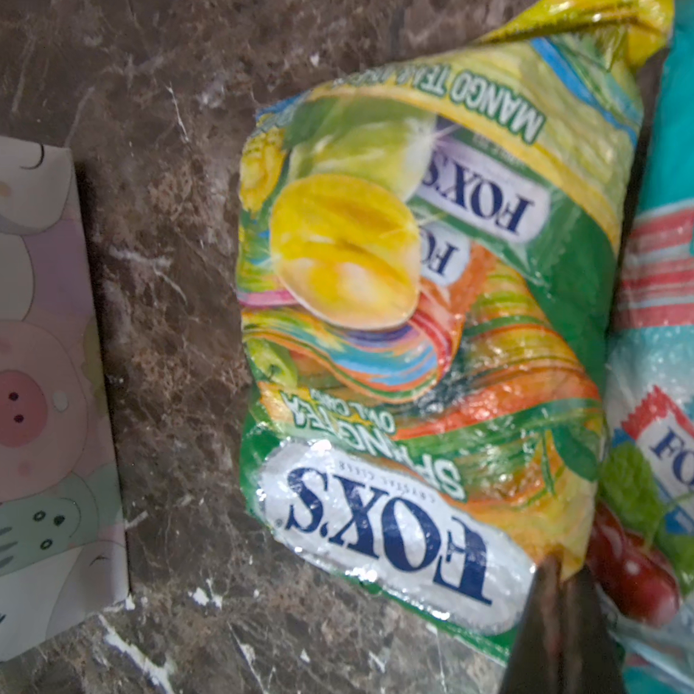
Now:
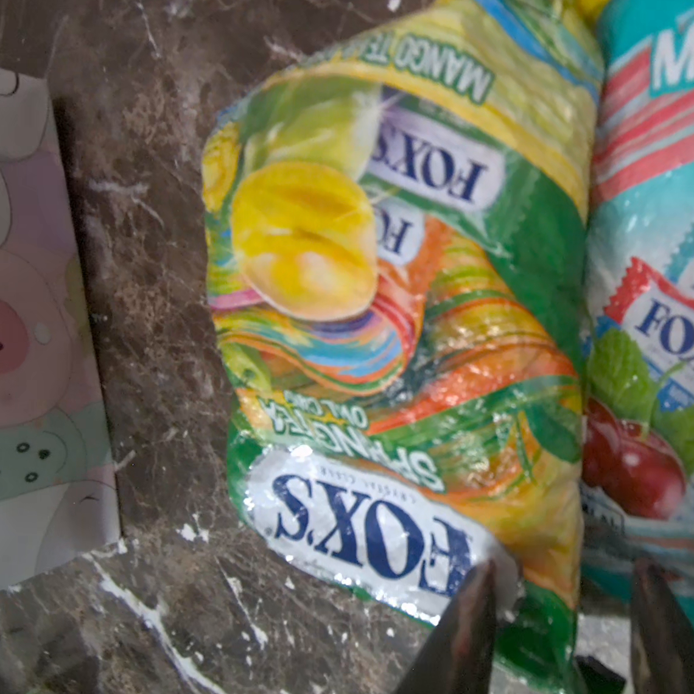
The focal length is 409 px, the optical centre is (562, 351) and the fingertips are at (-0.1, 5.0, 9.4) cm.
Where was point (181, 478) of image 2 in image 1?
[195, 544]
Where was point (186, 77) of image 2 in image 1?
[215, 164]
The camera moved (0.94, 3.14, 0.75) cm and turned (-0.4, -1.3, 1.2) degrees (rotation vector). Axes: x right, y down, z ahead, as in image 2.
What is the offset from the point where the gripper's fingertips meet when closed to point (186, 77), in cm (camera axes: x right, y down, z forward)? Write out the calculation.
Match in image 1: (215, 164)
Lens distortion: small
With the camera's turn undone = (215, 164) rotated by (0.4, 1.3, -1.2) degrees = (226, 171)
Disparity in y = 171 - 77 = 94 px
Pixels from centre = 171 - 351 = -180 px
Depth = (focal length × move down - pixels from centre × move ahead) / disparity = (409 × 3.14 - (-180) × 0.75) / 94 = (1284.26 - (-135)) / 94 = 1419.26 / 94 = 15.1 cm
Right of the camera ≈ -13.9 cm
Down from the camera ≈ -9.5 cm
From the fingertips = (right, down, depth) - fingertips = (-13.9, -9.5, 15.1) - (-0.1, 5.0, 9.4) = (-13.8, -14.5, 5.7) cm
Between the fingers? no
